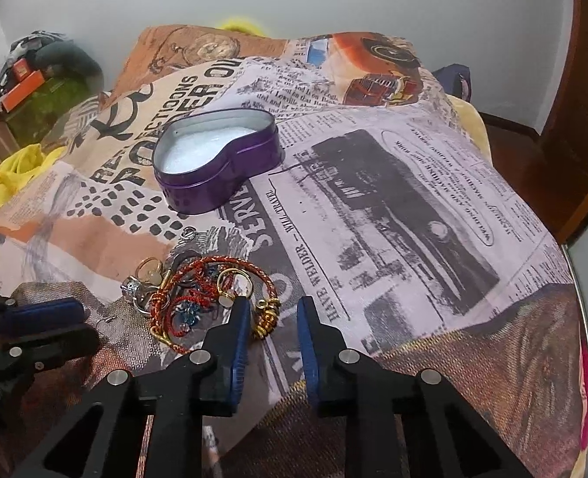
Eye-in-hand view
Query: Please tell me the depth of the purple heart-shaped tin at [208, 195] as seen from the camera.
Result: 169 mm
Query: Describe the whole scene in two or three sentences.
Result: A tangle of jewelry, including a red and gold band, lies on fabric printed with newspaper text and pictures, with an open purple heart-shaped container behind it. Black gripper jaws reach in from the bottom of the view. A plain pale wall is in the background, with some yellow fabric and other items at the left.
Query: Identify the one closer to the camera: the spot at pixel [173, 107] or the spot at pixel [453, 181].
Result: the spot at pixel [453, 181]
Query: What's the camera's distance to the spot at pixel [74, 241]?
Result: 140 mm
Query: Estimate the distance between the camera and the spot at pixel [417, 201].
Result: 164 mm
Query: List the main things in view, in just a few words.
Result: jewelry pile, purple container, printed fabric, black gripper
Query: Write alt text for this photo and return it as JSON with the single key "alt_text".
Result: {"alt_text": "Black gripper jaws in front of a pile of jewelry and a purple heart-shaped container on a surface covered in newspaper-print fabric."}
